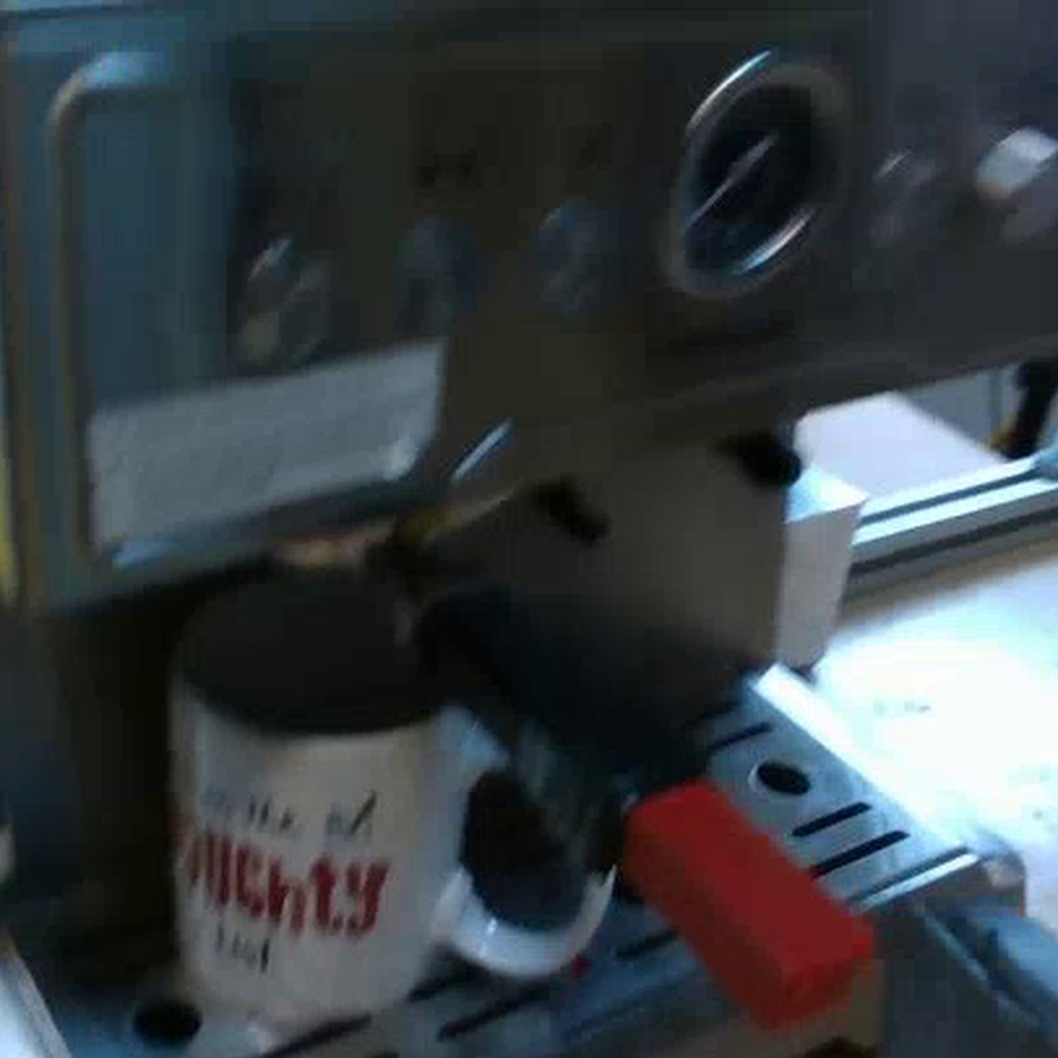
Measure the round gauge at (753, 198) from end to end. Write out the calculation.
Actual size ~ 4.4 cm
Edges: (732, 292), (786, 61)
Apparent size = sqrt((786 - 732)**2 + (292 - 61)**2) = 237 px
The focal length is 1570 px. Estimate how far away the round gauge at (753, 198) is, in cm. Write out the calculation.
Depth = focal length * actual size / apparent size = 1570 * 4.4 / 237 = 29.1 cm
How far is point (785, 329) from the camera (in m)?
0.338
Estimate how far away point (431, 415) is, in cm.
30.0
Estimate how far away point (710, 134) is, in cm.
29.9
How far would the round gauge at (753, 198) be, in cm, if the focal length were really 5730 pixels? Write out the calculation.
Depth = focal length * actual size / apparent size = 5730 * 4.4 / 237 = 106.4 cm
